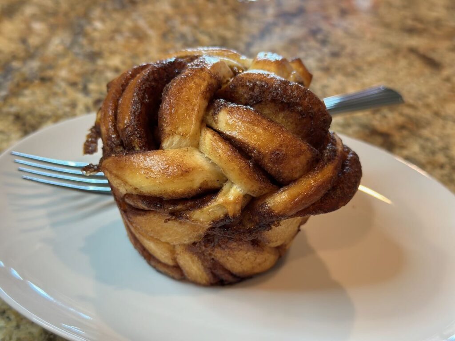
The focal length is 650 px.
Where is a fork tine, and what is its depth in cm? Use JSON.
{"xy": [56, 168], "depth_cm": 28.0}
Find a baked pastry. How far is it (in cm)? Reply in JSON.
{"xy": [218, 161], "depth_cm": 21.7}
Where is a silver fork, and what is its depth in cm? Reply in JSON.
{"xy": [101, 181], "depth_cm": 27.9}
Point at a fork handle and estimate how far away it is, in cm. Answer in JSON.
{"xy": [362, 100], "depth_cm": 32.5}
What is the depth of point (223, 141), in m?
0.218
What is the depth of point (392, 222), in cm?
27.6
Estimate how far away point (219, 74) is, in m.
0.234
